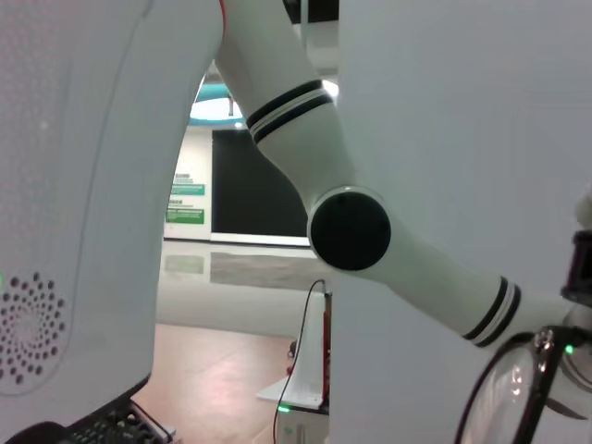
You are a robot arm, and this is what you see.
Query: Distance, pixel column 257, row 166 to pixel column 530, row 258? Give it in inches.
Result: 97.5 inches.
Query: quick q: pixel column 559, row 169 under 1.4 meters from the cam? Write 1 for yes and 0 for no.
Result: 1
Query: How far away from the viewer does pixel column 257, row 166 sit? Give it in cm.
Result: 309.2 centimeters.
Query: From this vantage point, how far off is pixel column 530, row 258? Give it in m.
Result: 0.698 meters.
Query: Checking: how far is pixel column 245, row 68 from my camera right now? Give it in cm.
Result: 39.1 centimeters.
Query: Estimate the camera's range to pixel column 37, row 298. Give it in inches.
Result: 8.4 inches.
